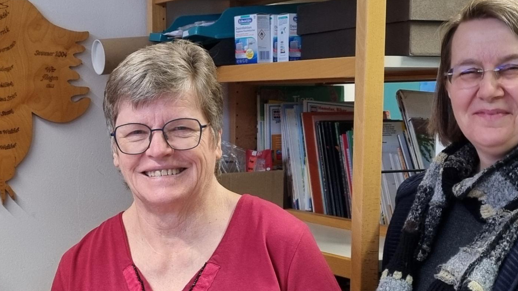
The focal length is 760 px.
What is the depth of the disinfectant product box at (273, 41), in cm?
209.4
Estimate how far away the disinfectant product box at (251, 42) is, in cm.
212.7
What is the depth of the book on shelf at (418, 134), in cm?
213.5
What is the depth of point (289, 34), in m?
2.059
